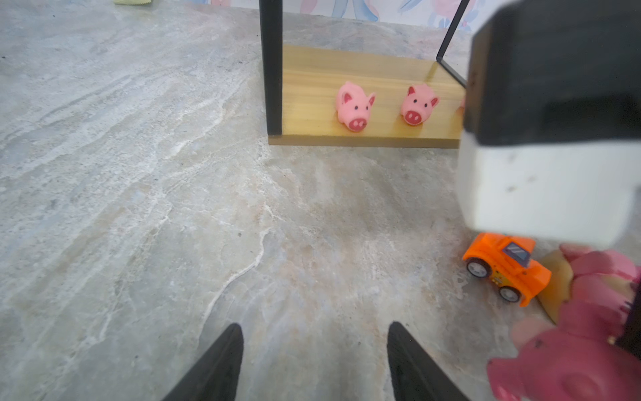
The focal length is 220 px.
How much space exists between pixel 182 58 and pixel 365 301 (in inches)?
13.12

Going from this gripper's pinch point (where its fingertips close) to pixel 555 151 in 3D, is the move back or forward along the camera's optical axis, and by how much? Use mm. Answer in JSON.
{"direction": "back", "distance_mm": 52}

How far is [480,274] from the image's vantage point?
155mm

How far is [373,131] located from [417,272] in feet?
0.441

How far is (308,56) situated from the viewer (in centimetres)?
30.8

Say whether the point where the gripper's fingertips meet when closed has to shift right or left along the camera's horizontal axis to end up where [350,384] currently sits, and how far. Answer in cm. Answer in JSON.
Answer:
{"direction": "right", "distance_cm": 1.8}

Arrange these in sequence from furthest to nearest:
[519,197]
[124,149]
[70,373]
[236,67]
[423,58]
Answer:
[423,58] > [236,67] > [124,149] > [70,373] > [519,197]

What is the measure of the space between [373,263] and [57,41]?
0.421m

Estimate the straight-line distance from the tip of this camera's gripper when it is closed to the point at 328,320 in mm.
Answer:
37

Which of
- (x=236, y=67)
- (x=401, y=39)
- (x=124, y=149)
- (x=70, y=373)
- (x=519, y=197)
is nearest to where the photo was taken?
(x=519, y=197)

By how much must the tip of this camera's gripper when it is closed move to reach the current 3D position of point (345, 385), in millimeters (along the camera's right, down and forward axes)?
(15, 33, 18)

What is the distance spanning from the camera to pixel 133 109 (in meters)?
0.212

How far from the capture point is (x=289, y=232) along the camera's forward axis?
159 millimetres

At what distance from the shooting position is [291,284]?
0.138 m

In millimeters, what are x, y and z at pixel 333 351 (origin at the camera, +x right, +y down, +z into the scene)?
(10, 73, 120)

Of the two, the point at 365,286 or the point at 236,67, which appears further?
the point at 236,67

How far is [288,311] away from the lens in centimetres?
12.9

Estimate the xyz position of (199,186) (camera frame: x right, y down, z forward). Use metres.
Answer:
(-0.089, -0.012, 0.171)

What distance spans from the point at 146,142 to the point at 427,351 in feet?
0.819

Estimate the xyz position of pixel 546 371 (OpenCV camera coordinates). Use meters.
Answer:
(0.081, 0.054, 0.079)

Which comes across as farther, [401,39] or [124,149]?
[401,39]

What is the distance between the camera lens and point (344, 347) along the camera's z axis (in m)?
0.122

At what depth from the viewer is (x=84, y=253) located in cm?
13.2

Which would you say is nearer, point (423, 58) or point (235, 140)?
point (235, 140)

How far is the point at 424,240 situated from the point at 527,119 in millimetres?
142

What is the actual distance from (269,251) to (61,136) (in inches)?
7.70

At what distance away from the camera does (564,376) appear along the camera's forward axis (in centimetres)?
7.5
